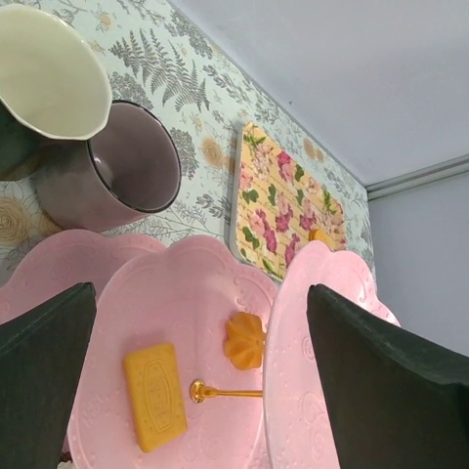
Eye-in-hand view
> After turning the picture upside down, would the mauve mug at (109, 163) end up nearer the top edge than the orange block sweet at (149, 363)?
no
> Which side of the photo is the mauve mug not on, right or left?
right
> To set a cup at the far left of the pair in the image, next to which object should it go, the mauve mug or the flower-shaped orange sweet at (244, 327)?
the mauve mug
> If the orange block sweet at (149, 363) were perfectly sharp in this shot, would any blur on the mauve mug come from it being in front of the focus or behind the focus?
behind the focus
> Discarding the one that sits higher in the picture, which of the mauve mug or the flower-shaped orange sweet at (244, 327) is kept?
the flower-shaped orange sweet
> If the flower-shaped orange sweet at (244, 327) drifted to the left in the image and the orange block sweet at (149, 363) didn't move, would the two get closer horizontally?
yes
